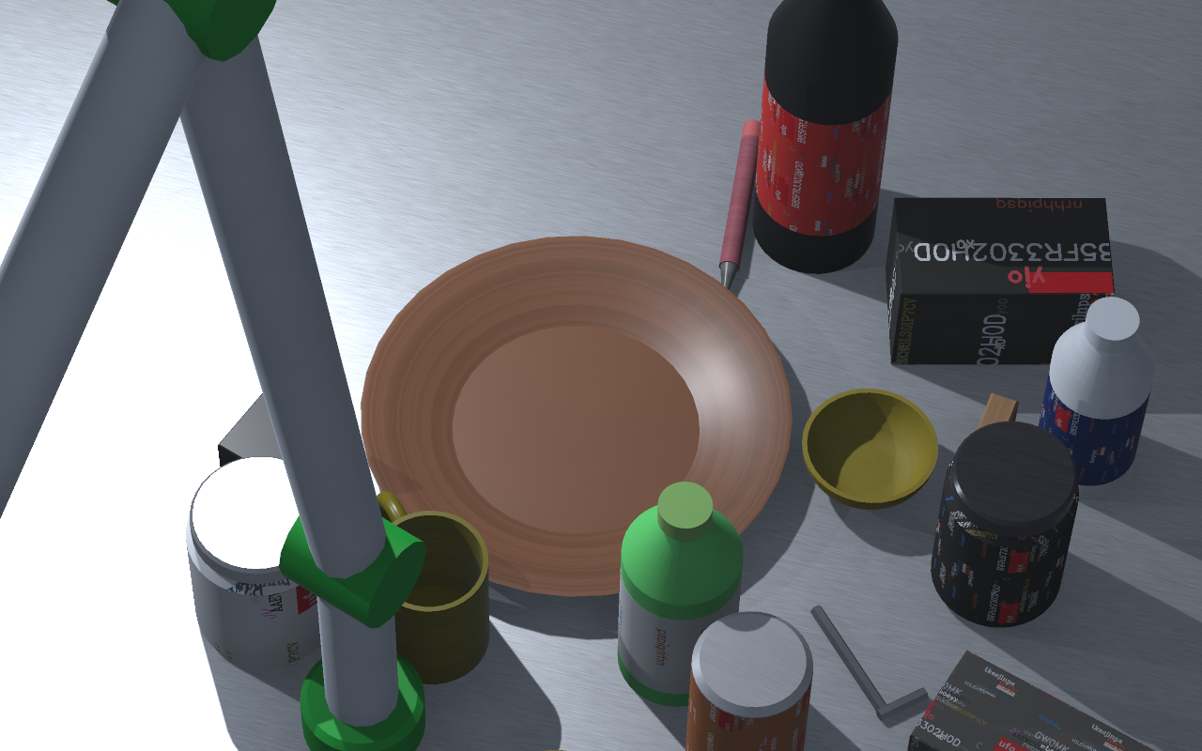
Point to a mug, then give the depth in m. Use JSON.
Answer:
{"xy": [442, 595], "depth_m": 2.320}

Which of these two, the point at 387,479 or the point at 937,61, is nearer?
the point at 387,479

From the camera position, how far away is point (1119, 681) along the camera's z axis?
2.300m

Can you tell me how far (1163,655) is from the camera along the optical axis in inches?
90.95

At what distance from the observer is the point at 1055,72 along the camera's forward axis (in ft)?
8.357

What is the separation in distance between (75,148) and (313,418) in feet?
1.202

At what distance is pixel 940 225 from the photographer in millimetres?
2385

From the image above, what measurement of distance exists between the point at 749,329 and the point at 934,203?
134 millimetres

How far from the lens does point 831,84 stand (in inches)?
90.61

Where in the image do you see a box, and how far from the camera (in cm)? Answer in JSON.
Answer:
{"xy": [993, 277], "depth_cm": 236.5}

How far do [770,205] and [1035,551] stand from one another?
30.3 centimetres

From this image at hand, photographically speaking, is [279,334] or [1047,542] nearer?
[279,334]

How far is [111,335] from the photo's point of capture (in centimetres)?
242.3

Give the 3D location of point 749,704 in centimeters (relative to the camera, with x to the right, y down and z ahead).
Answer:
(8.0, 17.7, 214.9)

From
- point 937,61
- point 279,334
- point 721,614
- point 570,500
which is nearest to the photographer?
point 279,334

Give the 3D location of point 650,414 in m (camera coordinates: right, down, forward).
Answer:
(0.029, 0.023, 2.393)

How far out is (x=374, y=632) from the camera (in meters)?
2.155

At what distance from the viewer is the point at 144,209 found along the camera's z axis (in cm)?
247.6

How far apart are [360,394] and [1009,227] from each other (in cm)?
40.1
